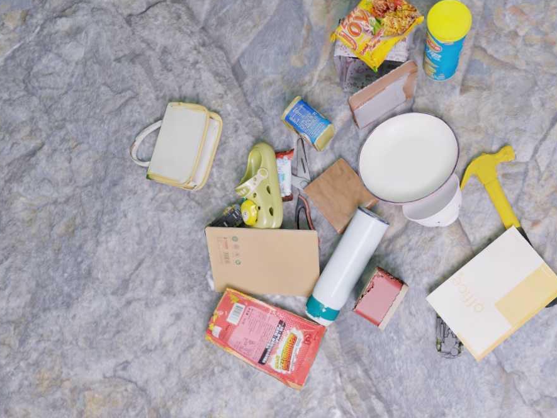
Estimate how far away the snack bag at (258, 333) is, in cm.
107.3
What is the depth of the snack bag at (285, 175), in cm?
110.9
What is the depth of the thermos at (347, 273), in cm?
105.5
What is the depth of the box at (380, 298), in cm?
100.6
